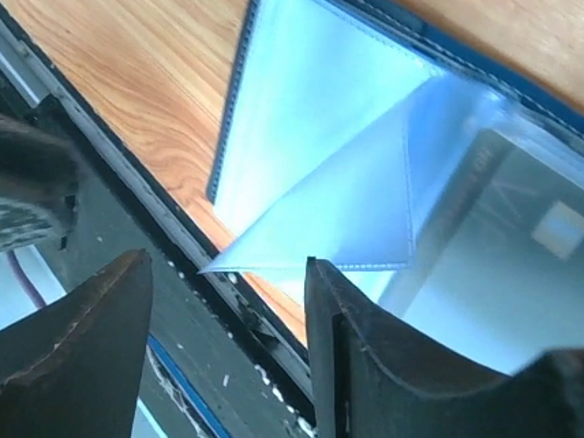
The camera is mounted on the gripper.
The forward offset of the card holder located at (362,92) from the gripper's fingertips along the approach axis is 1.4 in.
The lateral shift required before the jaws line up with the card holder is 1.4 in right.
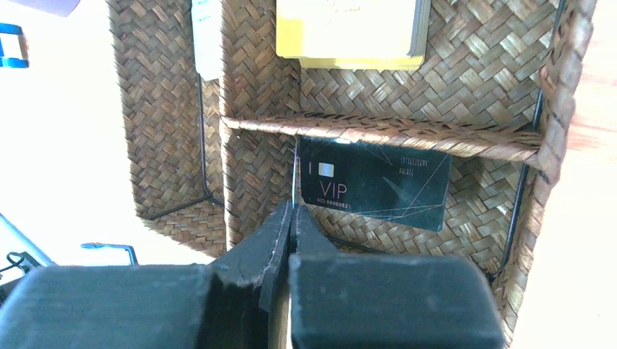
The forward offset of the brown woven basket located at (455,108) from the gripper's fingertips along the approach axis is 2.5 in.
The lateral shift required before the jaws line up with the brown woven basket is 3.7 in right.
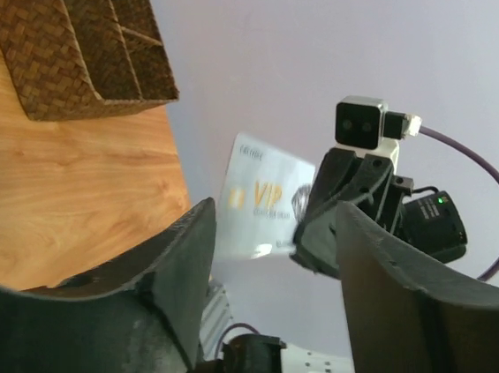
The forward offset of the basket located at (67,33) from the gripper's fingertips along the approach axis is 9.6 in.
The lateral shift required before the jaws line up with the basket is 7.9 in left.
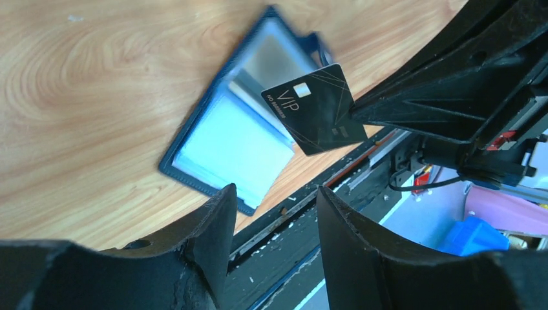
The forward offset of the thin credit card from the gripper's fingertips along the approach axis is 2.7 in.
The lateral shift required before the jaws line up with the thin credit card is 0.9 in right.
